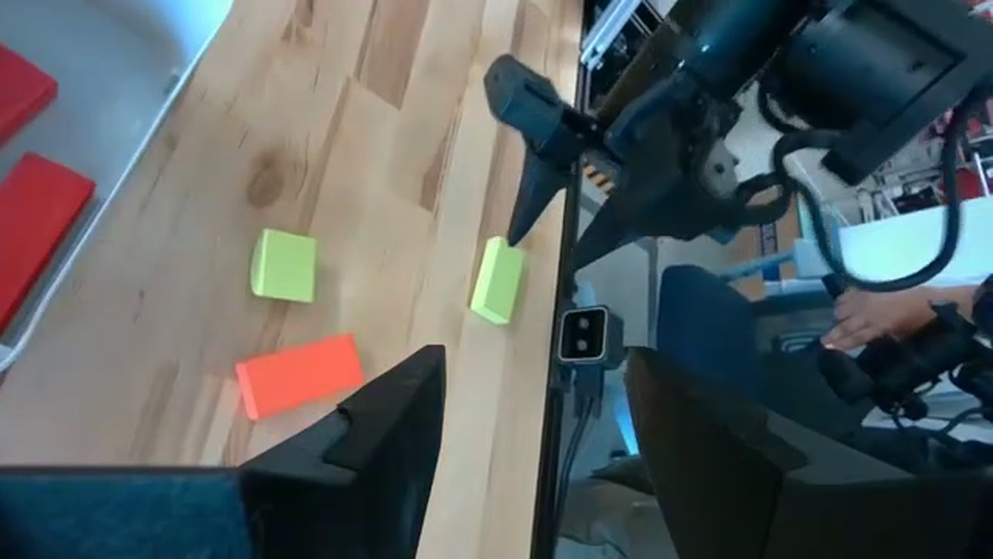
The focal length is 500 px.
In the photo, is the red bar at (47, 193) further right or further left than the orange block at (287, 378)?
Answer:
left
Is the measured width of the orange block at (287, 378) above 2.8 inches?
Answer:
No.
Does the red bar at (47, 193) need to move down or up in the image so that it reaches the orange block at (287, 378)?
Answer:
down
